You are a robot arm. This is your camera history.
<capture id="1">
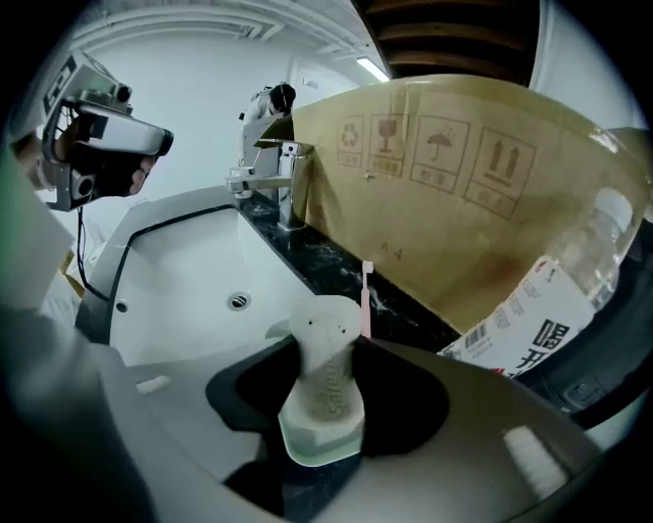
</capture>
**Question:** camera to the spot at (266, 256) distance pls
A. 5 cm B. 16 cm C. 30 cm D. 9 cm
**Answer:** C

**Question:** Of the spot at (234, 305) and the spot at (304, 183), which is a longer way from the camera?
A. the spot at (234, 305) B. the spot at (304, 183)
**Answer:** A

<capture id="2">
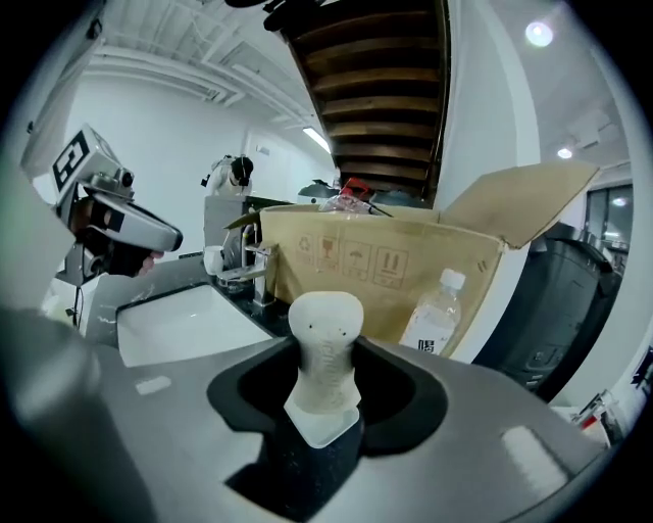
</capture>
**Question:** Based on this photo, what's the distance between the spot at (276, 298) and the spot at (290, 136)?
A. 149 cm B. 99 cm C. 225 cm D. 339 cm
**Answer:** D

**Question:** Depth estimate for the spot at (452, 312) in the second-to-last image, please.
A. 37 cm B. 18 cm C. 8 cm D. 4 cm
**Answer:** B

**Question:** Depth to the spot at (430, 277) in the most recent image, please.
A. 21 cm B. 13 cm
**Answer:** A

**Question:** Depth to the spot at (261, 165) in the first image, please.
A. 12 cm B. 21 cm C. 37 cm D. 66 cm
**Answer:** D

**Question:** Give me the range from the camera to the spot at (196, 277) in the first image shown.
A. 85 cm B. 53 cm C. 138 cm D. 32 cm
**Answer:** D

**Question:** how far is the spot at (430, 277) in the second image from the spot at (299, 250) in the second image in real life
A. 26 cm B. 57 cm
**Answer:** A

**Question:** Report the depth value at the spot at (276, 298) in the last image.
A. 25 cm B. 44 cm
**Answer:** B

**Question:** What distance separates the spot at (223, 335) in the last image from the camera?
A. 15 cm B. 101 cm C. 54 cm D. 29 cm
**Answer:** D

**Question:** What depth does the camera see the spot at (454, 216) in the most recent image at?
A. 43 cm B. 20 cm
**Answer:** A

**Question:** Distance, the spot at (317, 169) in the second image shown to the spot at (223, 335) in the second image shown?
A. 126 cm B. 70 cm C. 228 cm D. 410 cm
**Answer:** D

